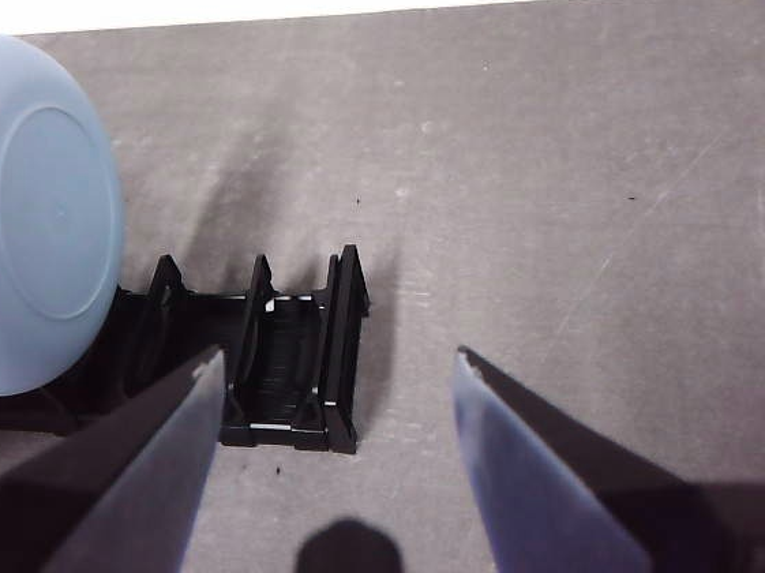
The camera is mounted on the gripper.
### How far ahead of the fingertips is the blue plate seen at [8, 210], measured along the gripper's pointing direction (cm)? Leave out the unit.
18.9

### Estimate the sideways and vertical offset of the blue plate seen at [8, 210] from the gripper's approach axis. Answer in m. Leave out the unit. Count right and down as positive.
[-0.165, 0.024]

